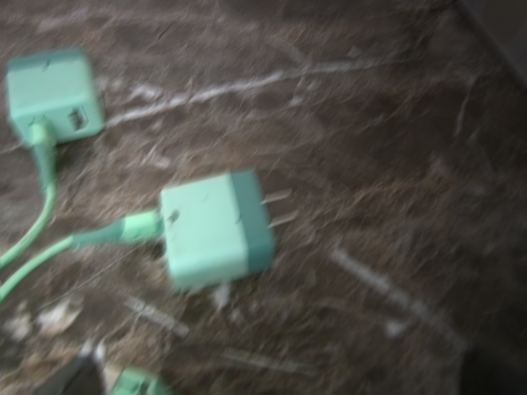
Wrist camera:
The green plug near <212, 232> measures 4.4 centimetres across.
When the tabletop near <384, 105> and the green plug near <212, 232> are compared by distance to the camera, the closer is the green plug.
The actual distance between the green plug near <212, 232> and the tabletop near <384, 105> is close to 15.2 centimetres.
